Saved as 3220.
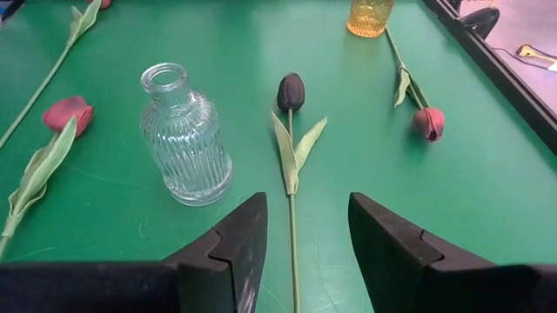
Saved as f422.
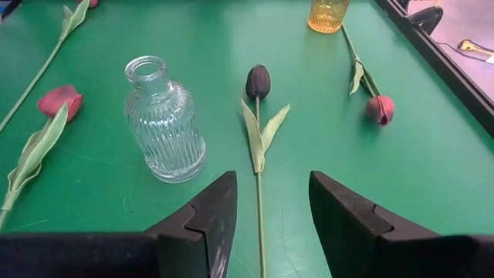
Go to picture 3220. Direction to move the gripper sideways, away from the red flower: right.
